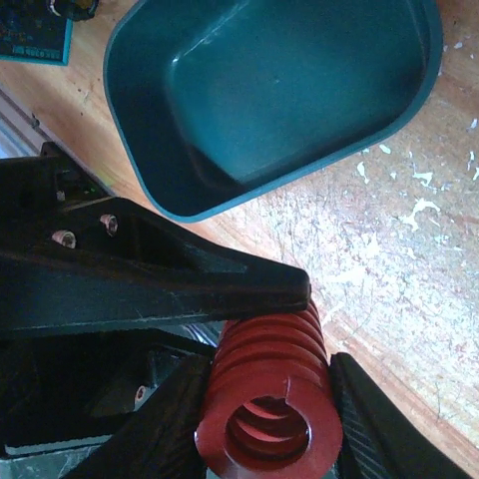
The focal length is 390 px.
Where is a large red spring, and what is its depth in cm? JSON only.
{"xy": [268, 394], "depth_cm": 7.5}
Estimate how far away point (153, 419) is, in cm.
6.2
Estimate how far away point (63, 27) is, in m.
0.407
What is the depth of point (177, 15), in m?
0.303
